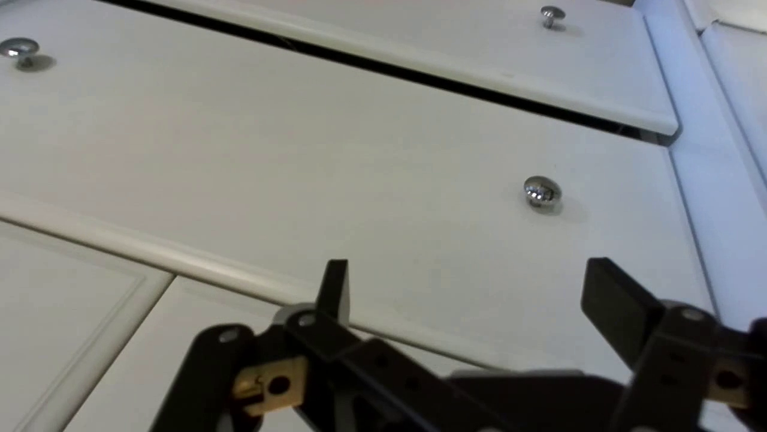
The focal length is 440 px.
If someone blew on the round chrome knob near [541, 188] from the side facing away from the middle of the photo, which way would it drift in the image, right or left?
Left
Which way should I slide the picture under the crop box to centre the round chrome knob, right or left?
Left
